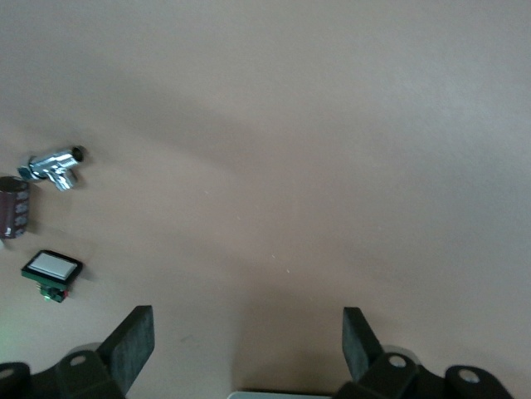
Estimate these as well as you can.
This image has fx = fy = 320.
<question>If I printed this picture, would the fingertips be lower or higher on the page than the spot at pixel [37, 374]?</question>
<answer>higher</answer>
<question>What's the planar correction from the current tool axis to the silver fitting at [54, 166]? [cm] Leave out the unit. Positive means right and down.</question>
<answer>-19.2, -8.4</answer>
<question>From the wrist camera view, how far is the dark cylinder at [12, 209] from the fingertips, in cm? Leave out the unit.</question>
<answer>30.1</answer>
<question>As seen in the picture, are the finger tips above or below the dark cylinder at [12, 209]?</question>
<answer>below</answer>
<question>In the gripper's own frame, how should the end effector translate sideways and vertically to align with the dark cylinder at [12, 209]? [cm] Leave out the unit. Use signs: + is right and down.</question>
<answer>-24.9, -4.2</answer>
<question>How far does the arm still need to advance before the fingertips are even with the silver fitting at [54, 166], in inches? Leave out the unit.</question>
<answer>5.7</answer>
